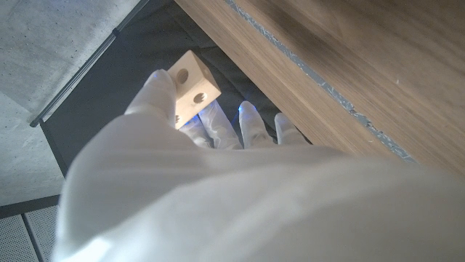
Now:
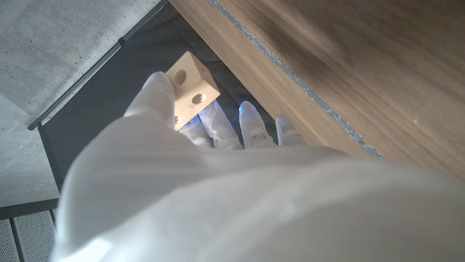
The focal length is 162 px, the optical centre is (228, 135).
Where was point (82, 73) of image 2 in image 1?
[78, 67]
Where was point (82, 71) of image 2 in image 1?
[78, 65]
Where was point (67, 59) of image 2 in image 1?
[63, 53]
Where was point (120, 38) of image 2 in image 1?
[114, 29]
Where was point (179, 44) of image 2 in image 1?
[174, 31]
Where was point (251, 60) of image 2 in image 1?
[247, 42]
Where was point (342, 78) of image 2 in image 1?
[333, 49]
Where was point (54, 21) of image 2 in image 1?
[46, 14]
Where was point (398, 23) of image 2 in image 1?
out of view
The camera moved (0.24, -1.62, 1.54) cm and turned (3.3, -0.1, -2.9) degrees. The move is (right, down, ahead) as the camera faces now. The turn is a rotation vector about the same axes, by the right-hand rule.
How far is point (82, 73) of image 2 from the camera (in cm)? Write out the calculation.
In image 1: (78, 67)
Lens distortion: small, but non-square pixels can throw off triangulation
Depth by eye ≈ 76.5 cm
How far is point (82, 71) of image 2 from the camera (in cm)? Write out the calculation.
In image 1: (78, 65)
Lens distortion: small, but non-square pixels can throw off triangulation
Depth by eye ≈ 75.9 cm
